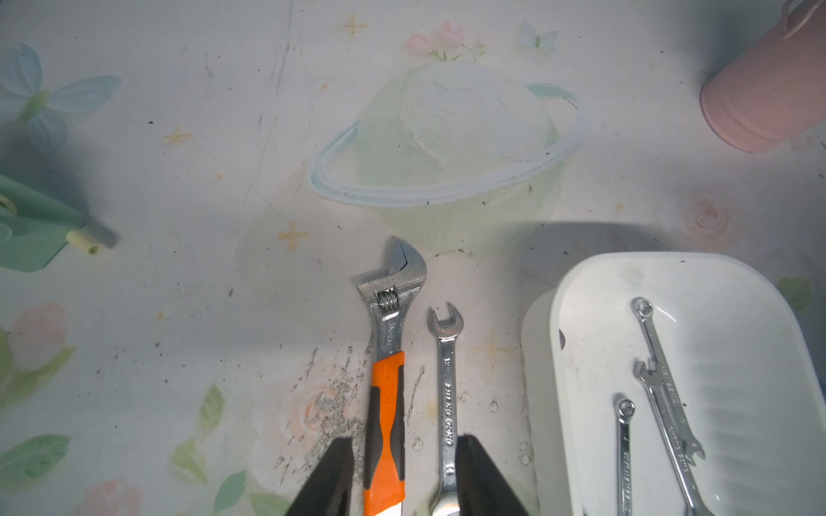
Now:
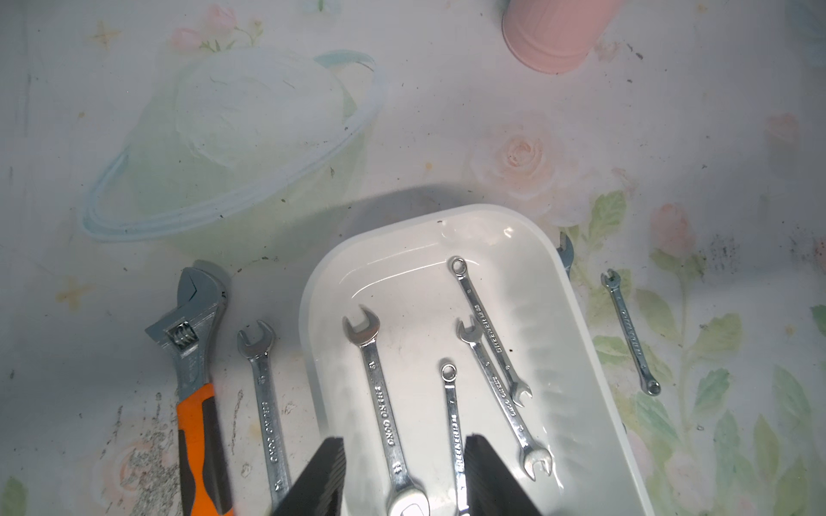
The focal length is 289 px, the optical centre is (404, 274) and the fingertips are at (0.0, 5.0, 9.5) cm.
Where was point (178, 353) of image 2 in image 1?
[380, 315]
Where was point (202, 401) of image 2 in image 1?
[398, 366]
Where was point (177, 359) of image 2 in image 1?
[379, 320]
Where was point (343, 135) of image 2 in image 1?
[544, 159]
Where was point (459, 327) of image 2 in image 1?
[640, 367]
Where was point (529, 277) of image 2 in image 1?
[739, 337]
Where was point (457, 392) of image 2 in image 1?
[630, 431]
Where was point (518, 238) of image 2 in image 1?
[741, 297]
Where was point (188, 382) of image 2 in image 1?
[386, 345]
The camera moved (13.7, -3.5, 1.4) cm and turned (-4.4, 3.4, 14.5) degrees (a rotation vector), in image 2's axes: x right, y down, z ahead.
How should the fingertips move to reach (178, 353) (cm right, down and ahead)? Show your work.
In image 1: (380, 315)
Lens distortion: small
Corrected for the turn = (380, 315) rotated by (4.4, -3.4, -14.5) degrees = (371, 300)
Disparity in x = 371 - 178 = 193 px
Pixels from centre = 371 - 404 = -33 px
Depth = (focal length · move right - pixels from centre · move ahead) / disparity = (289 · 13.7 - (-33) · 1.4) / 193 = (3959.3 - (-46.2)) / 193 = 4005.5 / 193 = 20.8 cm
Right of the camera ≈ -16.2 cm
Down from the camera ≈ 5.3 cm
From the fingertips = (right, down, depth) - fingertips = (-16.2, 5.3, 20.8) - (0.0, 5.0, 9.5) = (-16.2, 0.3, 11.3) cm
If I closed now, would that point be between the fingertips? no
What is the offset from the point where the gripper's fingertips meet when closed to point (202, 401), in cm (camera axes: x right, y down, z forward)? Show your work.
In image 1: (398, 366)
Lens distortion: small
Corrected for the turn = (398, 366) rotated by (4.4, -3.4, -14.5) degrees = (401, 343)
Disparity in x = 401 - 202 = 199 px
Pixels from centre = 401 - 404 = -3 px
Depth = (focal length · move right - pixels from centre · move ahead) / disparity = (289 · 13.7 - (-3) · 1.4) / 199 = (3959.3 - (-4.2)) / 199 = 3963.5 / 199 = 19.9 cm
Right of the camera ≈ -13.9 cm
Down from the camera ≈ 8.1 cm
From the fingertips = (right, down, depth) - fingertips = (-13.9, 8.1, 19.9) - (0.0, 5.0, 9.5) = (-13.9, 3.1, 10.4) cm
If I closed now, would that point be between the fingertips? no
